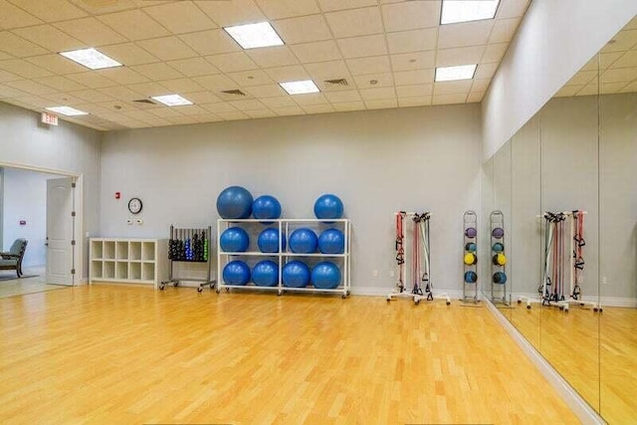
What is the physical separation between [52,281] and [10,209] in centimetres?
445

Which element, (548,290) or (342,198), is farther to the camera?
(342,198)

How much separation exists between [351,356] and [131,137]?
7.56m

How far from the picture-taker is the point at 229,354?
153 inches

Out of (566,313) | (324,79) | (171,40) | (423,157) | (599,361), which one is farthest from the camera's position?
(423,157)

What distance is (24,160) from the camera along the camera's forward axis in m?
7.24

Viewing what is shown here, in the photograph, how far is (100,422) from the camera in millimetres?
2580

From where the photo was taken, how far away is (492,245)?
571cm

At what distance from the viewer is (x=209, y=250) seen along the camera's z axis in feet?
25.9

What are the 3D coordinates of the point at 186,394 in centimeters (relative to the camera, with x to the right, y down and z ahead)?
(-105, 145, 299)

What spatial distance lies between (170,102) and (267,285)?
3818mm

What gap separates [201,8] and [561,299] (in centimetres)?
435

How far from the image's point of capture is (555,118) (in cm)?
315

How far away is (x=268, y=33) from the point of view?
4.43m

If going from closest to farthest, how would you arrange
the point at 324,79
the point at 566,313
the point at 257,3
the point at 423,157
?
the point at 566,313, the point at 257,3, the point at 324,79, the point at 423,157

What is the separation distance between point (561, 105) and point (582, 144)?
0.44 meters

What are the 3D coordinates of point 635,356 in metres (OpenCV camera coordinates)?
(1.84, 0.84, 2.18)

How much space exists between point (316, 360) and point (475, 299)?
12.9 ft

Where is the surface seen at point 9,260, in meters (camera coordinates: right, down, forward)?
(-7.91, 1.22, 9.62)

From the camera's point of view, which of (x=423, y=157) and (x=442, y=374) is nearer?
(x=442, y=374)

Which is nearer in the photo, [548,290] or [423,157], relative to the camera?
[548,290]

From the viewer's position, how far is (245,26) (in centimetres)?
427

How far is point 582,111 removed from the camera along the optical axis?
2664 mm
